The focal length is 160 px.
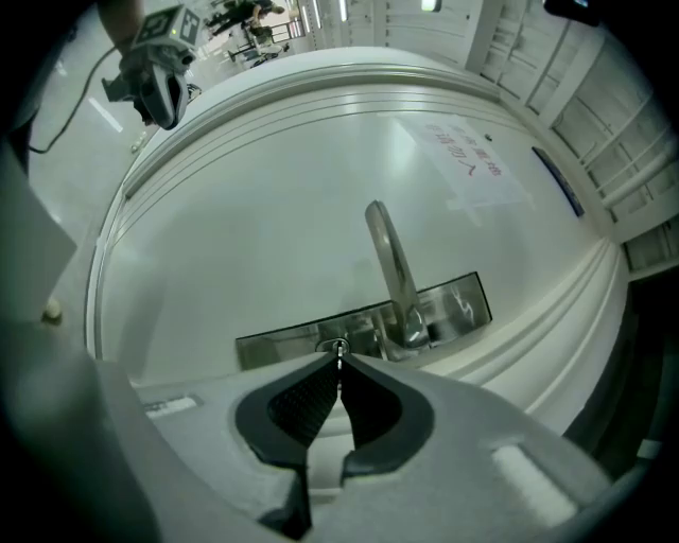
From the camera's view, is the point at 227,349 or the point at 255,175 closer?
the point at 227,349

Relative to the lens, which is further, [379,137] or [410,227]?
[379,137]

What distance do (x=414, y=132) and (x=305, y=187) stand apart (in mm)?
274

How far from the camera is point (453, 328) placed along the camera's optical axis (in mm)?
159

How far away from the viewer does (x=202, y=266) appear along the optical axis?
0.216m

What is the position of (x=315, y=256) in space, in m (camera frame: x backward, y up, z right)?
(-0.203, 0.019, -0.032)

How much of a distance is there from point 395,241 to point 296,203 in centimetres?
17.0

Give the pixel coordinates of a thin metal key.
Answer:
(338, 347)

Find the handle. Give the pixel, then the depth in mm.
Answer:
[390,266], 130 mm

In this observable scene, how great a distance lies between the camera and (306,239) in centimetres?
21.1

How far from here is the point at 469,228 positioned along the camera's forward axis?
19.5cm

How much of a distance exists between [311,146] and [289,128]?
12.2cm

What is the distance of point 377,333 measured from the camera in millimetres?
164

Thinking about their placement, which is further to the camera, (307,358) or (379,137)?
(379,137)

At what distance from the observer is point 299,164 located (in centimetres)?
25.5

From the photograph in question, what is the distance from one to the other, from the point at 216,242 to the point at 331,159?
0.244m

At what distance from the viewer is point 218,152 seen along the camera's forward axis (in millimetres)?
316

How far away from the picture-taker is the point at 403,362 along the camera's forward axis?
0.152m

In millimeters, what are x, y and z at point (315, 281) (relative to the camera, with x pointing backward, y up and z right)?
(-194, -13, -31)
